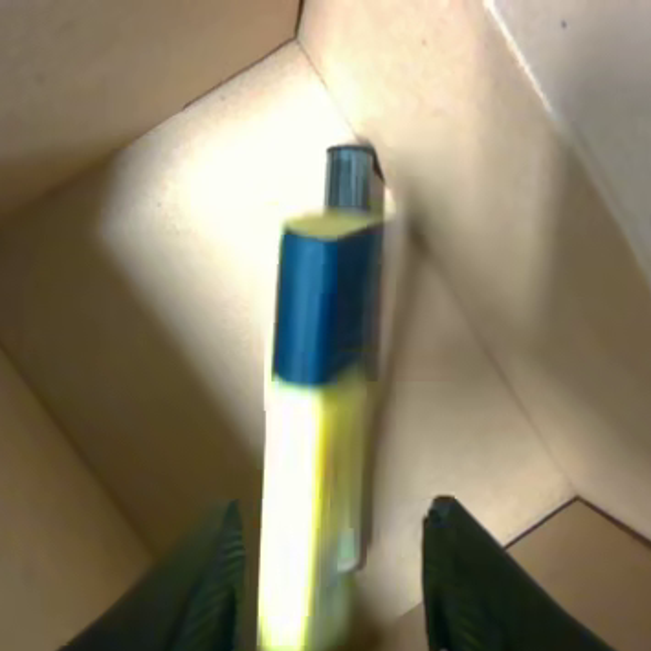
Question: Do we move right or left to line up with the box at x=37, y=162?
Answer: left

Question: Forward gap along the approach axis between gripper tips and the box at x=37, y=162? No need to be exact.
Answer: 3 in

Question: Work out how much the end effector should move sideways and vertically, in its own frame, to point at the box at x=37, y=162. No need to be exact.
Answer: left: 3 in and up: 2 in

